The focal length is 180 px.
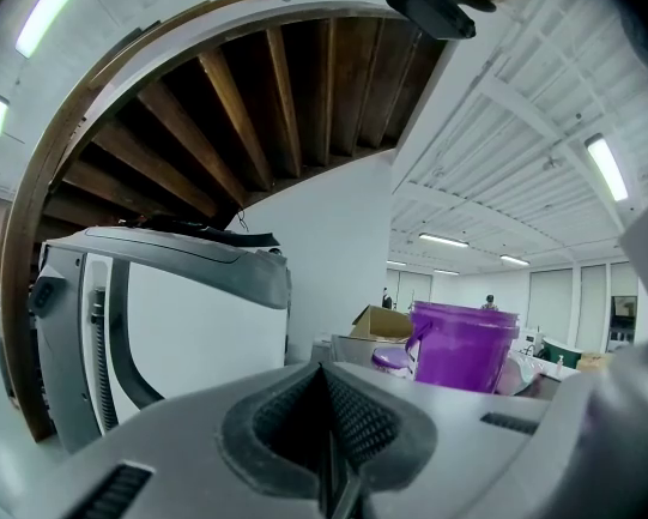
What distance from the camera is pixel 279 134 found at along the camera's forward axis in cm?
104.0

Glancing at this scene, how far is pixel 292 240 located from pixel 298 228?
0.12m

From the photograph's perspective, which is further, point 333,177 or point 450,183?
point 450,183

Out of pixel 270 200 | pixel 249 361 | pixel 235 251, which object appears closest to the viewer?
pixel 249 361

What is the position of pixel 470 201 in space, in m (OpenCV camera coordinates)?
(2.274, -0.936, 2.368)

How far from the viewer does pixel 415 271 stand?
15.100 ft

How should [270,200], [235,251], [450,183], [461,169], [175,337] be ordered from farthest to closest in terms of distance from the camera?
1. [450,183]
2. [461,169]
3. [270,200]
4. [235,251]
5. [175,337]

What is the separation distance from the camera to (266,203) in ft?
5.00

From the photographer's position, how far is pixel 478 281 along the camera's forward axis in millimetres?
4159

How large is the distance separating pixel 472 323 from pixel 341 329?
58.91 inches

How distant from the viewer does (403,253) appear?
4.32 metres

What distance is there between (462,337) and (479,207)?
3.35 meters

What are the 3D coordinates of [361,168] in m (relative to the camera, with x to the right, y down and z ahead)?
(0.359, -0.880, 1.653)

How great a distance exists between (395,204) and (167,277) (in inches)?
129.17

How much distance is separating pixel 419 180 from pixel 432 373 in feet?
8.74

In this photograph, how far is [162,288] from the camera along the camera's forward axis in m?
0.21

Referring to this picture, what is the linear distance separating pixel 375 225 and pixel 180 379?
1.70 meters

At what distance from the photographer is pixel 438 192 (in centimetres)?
236.9

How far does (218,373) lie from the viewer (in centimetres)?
22.7

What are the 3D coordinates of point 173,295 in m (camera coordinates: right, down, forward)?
(-0.220, 0.049, 0.212)

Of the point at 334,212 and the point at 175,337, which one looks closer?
the point at 175,337

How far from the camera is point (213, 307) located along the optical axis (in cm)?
23.7

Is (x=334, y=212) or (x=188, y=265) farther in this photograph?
(x=334, y=212)
